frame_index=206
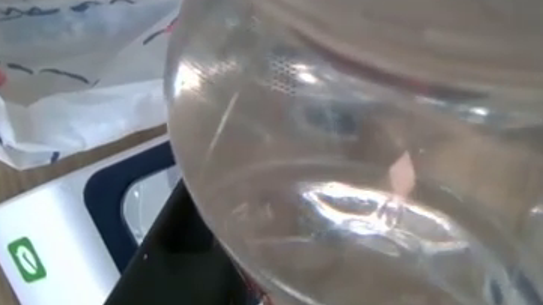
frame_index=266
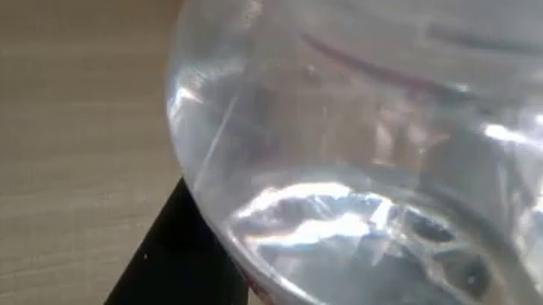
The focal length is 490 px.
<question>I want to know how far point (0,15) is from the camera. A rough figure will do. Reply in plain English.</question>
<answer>It's about 18 inches away.</answer>
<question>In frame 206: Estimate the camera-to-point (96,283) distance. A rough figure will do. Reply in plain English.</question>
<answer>It's 7 inches away.</answer>
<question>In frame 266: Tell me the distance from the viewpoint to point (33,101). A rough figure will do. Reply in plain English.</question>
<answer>The depth is 17 inches.</answer>
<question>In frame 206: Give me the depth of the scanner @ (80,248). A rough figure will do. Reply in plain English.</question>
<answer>Around 7 inches.</answer>
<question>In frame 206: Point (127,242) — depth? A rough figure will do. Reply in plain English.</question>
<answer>I'd estimate 8 inches.</answer>
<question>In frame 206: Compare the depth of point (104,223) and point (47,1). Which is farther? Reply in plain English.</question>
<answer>That's point (47,1).</answer>
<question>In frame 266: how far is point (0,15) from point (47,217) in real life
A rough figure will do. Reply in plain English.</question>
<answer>I get 8 inches.</answer>
